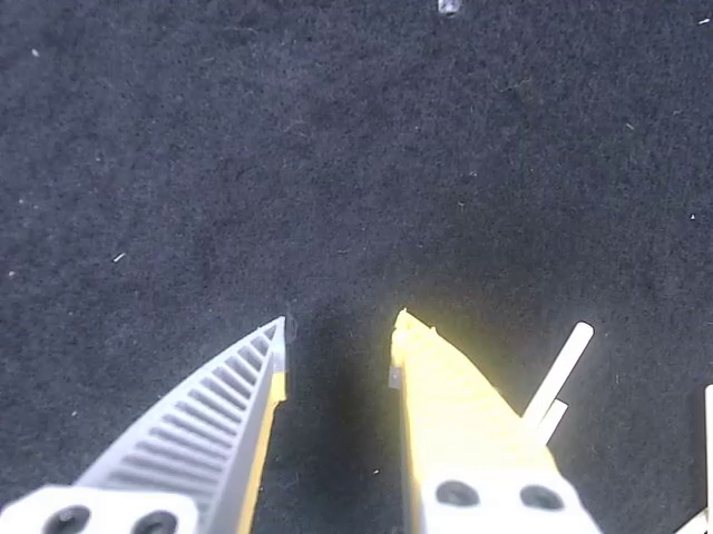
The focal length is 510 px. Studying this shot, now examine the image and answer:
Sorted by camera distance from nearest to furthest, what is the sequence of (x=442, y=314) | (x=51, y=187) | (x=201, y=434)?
(x=201, y=434), (x=51, y=187), (x=442, y=314)

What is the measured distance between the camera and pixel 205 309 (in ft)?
0.456

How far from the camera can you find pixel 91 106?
12.9cm

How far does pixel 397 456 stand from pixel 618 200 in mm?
108

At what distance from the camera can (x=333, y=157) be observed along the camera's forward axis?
0.472 ft

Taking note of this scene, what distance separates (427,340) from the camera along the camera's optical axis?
4.77 inches

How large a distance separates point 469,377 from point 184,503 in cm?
6.0

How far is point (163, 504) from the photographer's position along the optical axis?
2.83 inches

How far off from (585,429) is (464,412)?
3.86 inches

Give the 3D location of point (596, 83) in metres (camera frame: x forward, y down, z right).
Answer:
(0.161, -0.056, 0.080)

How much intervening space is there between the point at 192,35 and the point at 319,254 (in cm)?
6.7

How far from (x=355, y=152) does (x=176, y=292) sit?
0.063m

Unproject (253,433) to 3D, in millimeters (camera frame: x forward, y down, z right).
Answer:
(100, 34, -18)

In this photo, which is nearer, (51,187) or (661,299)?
(51,187)

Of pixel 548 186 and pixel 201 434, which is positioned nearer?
pixel 201 434

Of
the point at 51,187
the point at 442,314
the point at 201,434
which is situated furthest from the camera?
the point at 442,314

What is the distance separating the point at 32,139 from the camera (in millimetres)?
127

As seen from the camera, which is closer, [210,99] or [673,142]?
[210,99]

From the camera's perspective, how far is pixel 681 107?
0.169 meters

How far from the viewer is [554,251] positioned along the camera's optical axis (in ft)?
0.531

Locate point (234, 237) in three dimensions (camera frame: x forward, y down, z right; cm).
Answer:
(13.9, -0.6, -3.0)

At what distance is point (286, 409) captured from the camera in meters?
0.146

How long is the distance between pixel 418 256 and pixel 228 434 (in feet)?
0.264
